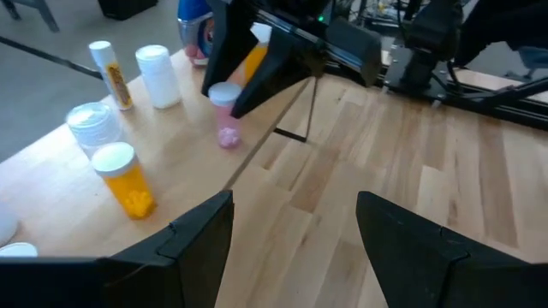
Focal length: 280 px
### Estimate depth: the blue jar at (196, 31).
A. 13 inches B. 7 inches C. 4 inches
A

### The spot at pixel (58, 14) — depth?
A. 306 inches B. 109 inches C. 183 inches
B

### Quick one: depth of the spot at pixel (294, 162)?
A. 18 inches B. 28 inches
A

### At what distance from the camera does the spot at pixel (268, 17) appear?
A. 5 inches B. 10 inches C. 19 inches
B

### Give me the depth of the spot at pixel (503, 132).
A. 21 inches B. 9 inches C. 14 inches
A

### How far into the scene is the spot at pixel (235, 28), counting from the camera?
A. 19 inches B. 10 inches
B

### Q: distance between the spot at pixel (439, 144) and the blue jar at (196, 31)?
A. 33 inches B. 9 inches C. 5 inches D. 18 inches
D

